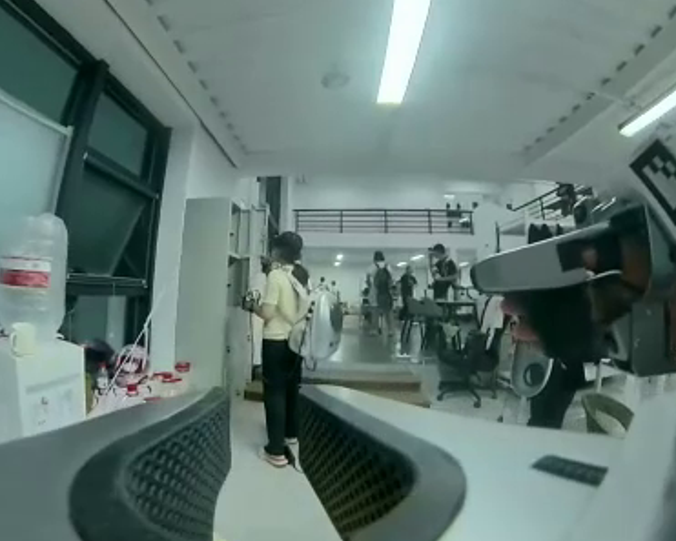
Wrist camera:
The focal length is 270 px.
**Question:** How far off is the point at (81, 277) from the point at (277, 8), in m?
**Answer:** 2.11 m

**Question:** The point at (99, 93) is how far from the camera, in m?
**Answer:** 1.12 m

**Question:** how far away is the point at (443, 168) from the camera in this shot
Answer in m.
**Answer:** 3.41 m

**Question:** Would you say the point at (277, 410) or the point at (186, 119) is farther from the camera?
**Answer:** the point at (186, 119)

